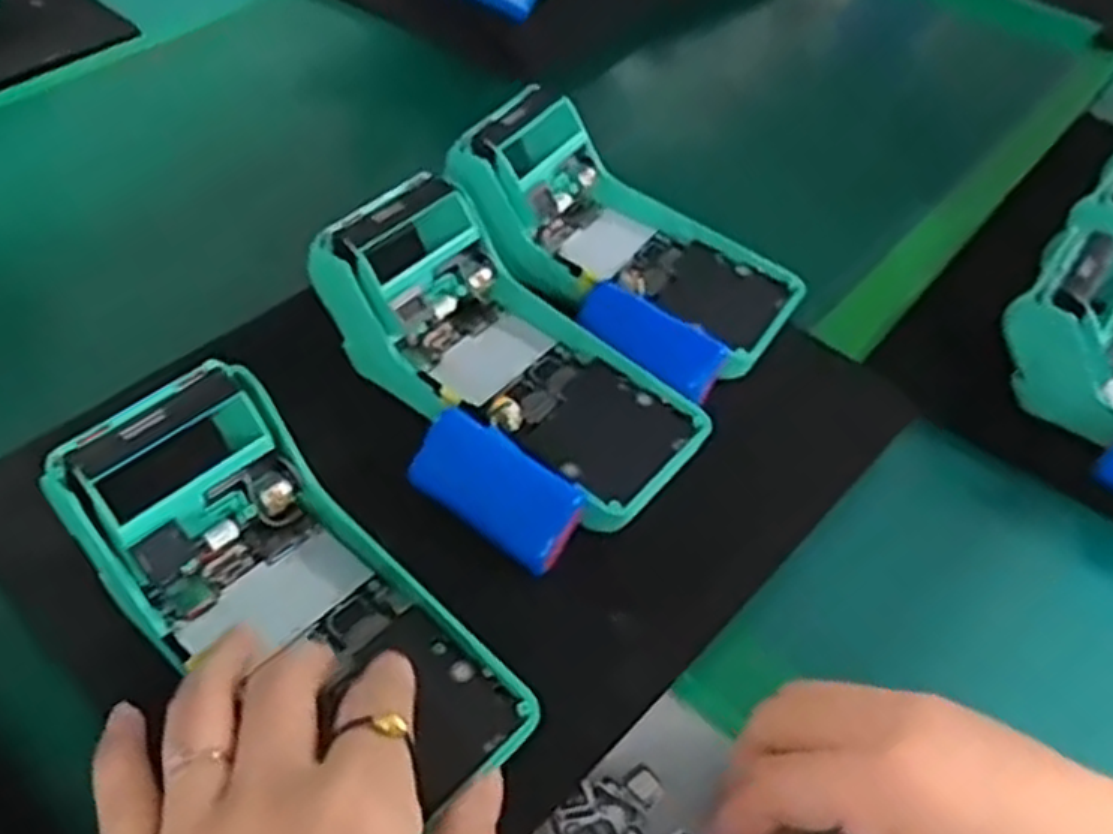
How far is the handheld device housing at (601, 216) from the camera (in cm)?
46.7
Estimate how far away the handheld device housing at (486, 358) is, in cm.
41.6
